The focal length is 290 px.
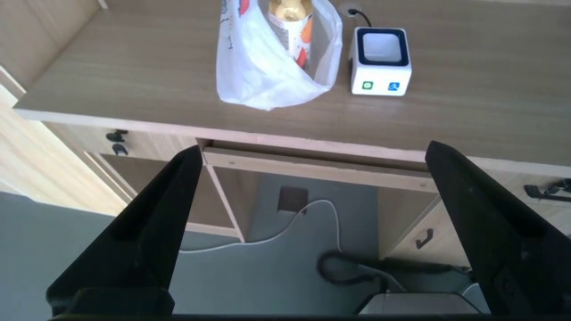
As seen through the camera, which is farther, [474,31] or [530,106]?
[474,31]

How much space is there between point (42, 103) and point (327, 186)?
974 mm

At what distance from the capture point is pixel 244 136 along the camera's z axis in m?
0.499

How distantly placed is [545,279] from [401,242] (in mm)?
872

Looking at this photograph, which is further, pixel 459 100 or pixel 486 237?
pixel 459 100

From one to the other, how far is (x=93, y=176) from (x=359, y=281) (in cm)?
91.1

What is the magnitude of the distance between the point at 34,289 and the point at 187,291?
0.545 meters

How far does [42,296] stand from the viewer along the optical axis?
3.403 ft

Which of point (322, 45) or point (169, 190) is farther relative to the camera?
point (322, 45)

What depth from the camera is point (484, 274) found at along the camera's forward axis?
9.3cm

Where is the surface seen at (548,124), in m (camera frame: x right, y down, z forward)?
(0.457, -0.076, 0.498)

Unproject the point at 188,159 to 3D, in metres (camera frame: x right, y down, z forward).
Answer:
(-0.037, -0.003, 0.117)

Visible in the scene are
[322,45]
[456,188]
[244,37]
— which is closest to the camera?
[456,188]

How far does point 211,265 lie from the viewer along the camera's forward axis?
108.0cm

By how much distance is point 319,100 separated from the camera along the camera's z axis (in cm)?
53.1

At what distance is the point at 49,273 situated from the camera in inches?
42.55

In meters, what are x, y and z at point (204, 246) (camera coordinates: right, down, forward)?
(-0.290, 0.297, 1.118)

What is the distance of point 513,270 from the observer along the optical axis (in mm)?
81

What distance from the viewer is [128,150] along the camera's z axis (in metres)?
0.612

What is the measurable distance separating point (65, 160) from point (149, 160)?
0.205 metres

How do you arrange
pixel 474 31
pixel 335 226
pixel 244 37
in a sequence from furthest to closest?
pixel 335 226 > pixel 474 31 > pixel 244 37

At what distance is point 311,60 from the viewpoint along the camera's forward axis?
0.535 meters

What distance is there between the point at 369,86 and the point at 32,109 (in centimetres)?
60.1
